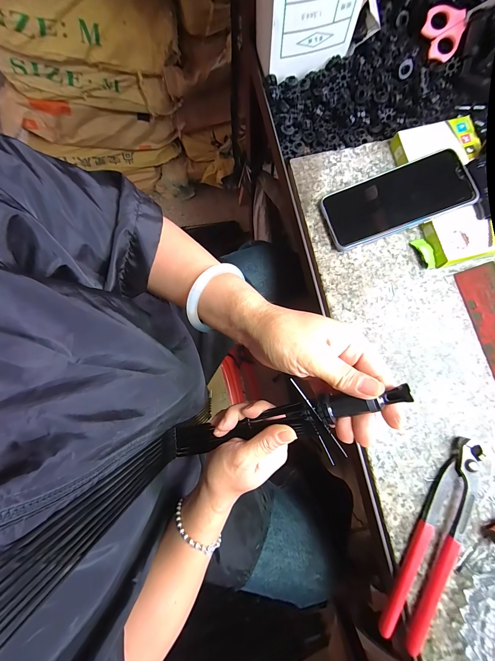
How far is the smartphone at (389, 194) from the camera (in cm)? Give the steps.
Edges: (327, 228), (470, 174)
Actual size across the view: about 18.2 cm
Size in the image = sqrt((470 - 327)^2 + (228 - 174)^2) = 153 px
Focal length: about 260 px
Depth = focal length * actual size / size in the image = 260 * 18.2 / 153 = 30.9 cm
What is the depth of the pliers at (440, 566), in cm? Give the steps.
Edges: (467, 438), (388, 640)
Actual size across the view: about 21.0 cm
Size in the image = sqrt((467 - 388)^2 + (640 - 438)^2) = 217 px
Depth = focal length * actual size / size in the image = 260 * 21.0 / 217 = 25.2 cm
